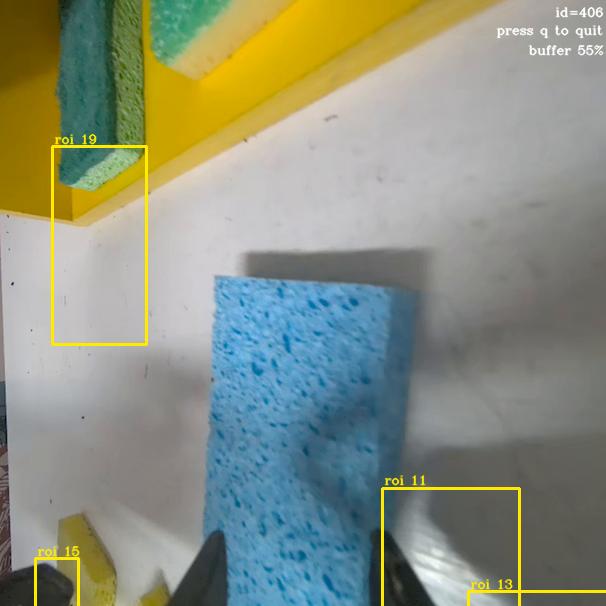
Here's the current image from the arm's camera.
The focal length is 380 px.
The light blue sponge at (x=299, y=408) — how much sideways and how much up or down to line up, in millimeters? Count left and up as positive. [+0, +17]
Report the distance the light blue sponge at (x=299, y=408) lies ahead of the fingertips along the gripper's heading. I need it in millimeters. 31
